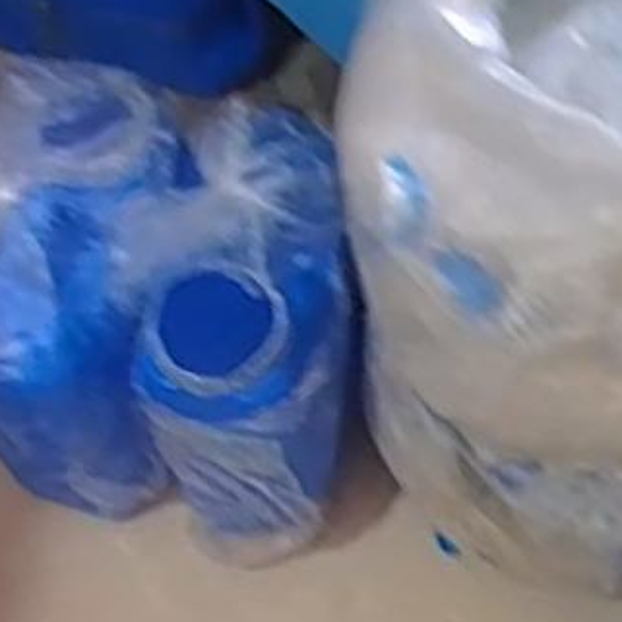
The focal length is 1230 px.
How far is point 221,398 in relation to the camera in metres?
1.13

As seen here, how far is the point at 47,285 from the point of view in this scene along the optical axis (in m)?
1.20

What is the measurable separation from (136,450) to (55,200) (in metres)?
0.31

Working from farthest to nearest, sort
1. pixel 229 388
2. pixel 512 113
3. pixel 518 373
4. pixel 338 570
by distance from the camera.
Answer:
pixel 338 570 → pixel 229 388 → pixel 518 373 → pixel 512 113

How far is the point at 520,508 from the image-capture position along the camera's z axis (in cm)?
107.6

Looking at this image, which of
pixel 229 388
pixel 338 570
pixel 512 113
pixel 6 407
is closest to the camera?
pixel 512 113

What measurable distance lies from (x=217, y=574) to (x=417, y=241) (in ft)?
2.40

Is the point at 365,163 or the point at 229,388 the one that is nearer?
the point at 365,163

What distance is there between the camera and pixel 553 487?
3.457 feet

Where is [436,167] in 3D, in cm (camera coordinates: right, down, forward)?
(9.1, -10.3, 89.3)

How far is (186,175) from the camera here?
1.22 metres

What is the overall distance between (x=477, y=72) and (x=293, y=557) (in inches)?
32.99

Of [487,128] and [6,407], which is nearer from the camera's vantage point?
[487,128]

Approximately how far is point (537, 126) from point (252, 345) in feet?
1.45

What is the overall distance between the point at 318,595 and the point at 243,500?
0.960 feet

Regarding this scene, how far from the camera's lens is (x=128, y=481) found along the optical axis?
1439mm

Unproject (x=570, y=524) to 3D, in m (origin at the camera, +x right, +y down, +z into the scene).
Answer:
(0.226, 0.186, 1.049)

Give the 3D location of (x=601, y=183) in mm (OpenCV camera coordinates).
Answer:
(183, -81, 770)

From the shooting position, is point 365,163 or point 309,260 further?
point 309,260

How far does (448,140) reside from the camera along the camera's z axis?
2.835 ft

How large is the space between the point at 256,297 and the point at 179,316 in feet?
0.27

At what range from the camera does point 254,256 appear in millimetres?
1135

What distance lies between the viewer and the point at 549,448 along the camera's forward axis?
37.97 inches
